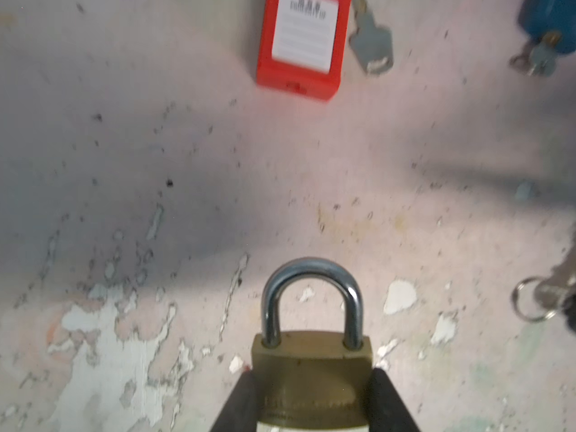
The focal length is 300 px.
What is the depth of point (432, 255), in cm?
17.8
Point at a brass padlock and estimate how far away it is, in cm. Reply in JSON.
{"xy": [311, 367], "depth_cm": 8.7}
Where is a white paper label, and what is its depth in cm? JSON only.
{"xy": [305, 26], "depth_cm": 13.8}
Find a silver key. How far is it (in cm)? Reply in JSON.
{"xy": [372, 38], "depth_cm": 16.5}
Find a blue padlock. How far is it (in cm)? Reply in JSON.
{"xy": [553, 19], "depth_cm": 17.4}
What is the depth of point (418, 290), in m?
0.176
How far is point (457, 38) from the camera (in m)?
0.177
